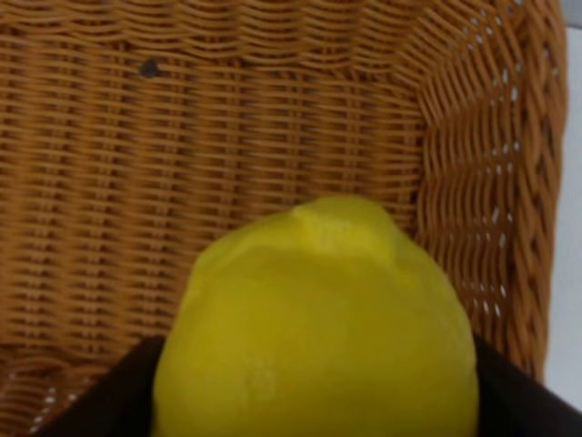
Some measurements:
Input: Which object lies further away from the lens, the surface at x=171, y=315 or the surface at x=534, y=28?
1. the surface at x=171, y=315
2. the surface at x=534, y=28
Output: 1
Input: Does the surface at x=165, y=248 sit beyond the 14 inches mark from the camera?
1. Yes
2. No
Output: 2
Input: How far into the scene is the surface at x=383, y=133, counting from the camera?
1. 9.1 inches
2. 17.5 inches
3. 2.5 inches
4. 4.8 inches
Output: 1
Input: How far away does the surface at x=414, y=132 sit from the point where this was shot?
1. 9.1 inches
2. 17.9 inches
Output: 1
